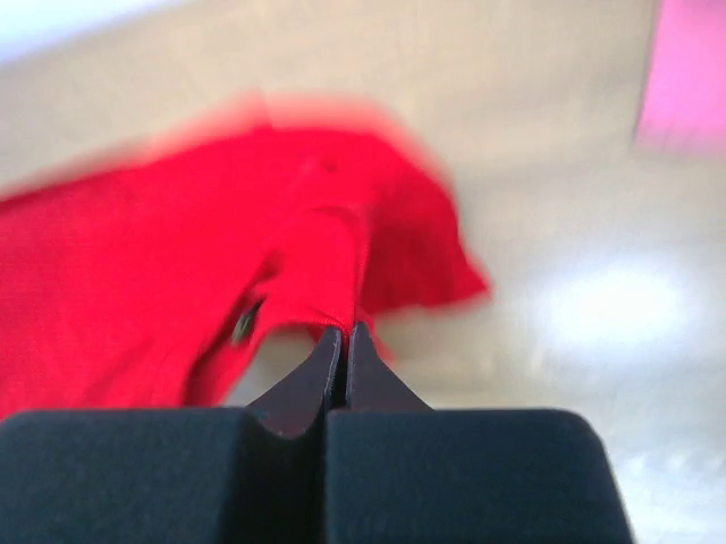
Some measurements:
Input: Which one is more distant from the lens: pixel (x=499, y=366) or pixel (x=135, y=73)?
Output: pixel (x=135, y=73)
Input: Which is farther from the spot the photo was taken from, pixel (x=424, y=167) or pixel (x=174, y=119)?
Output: pixel (x=174, y=119)
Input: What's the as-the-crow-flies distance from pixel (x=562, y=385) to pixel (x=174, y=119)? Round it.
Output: 44 cm
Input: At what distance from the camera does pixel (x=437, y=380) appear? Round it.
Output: 33 cm
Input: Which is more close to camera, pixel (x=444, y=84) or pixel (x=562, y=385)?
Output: pixel (x=562, y=385)
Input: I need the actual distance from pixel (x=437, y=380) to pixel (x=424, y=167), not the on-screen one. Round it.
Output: 17 cm
